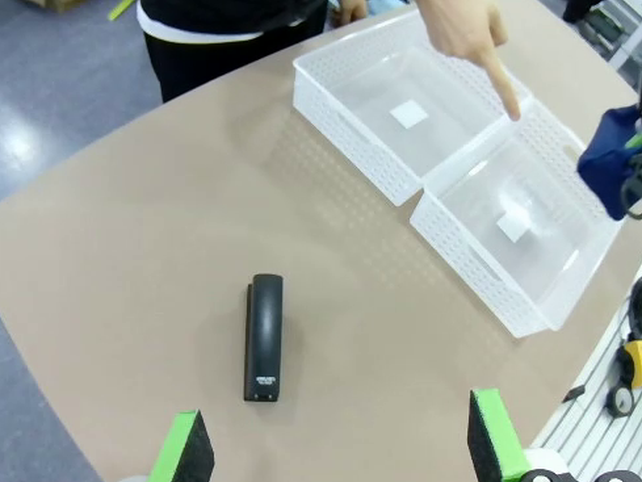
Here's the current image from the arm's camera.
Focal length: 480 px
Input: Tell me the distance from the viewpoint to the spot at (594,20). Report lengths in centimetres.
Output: 275.9
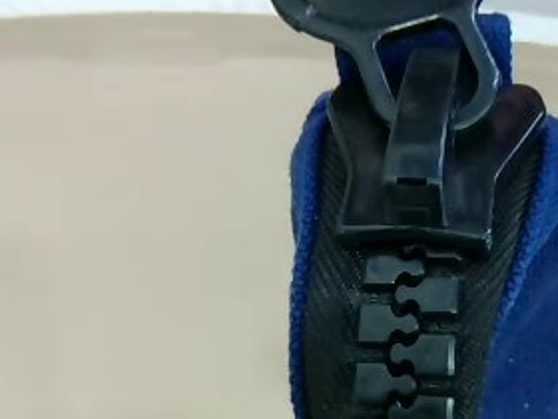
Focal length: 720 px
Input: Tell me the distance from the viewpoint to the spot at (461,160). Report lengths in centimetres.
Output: 9.5
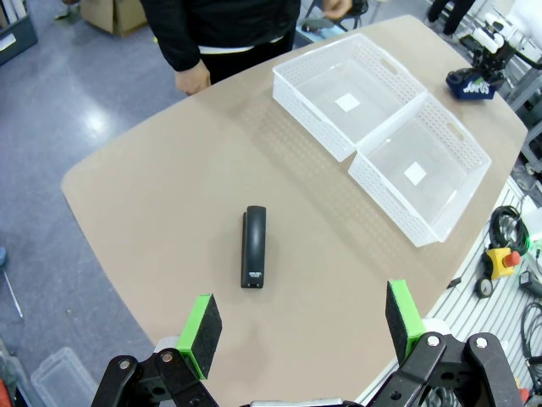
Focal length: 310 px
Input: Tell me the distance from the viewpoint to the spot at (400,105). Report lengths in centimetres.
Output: 65.6
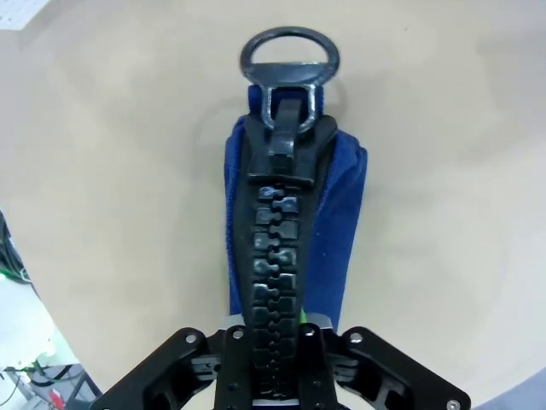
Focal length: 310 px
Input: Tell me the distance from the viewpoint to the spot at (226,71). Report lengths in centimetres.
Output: 17.5
